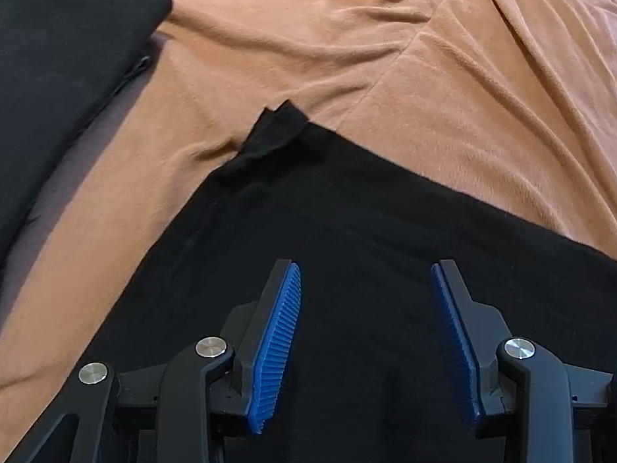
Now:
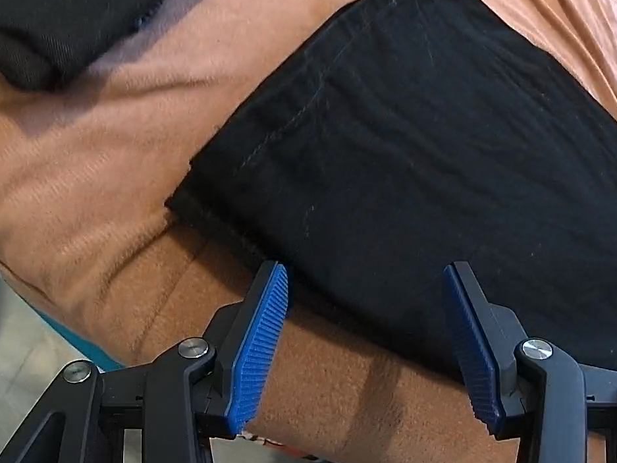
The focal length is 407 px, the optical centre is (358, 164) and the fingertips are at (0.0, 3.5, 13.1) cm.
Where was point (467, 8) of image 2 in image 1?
[338, 170]
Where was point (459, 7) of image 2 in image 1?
[326, 173]
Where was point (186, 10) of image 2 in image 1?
[19, 288]
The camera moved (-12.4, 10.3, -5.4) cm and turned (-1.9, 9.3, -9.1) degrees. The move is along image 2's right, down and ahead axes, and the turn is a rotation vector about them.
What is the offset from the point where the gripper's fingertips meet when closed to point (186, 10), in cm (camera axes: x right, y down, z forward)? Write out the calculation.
Match in image 1: (19, 288)
Lens distortion: too large to triangulate
Depth ≈ 17.3 cm
Right of the camera ≈ -8.3 cm
Down from the camera ≈ -7.4 cm
From the fingertips = (right, down, depth) - fingertips = (-8.3, -7.4, 17.3) - (0.0, 3.5, 13.1) = (-8.3, -10.9, 4.2) cm
Between the fingers? no
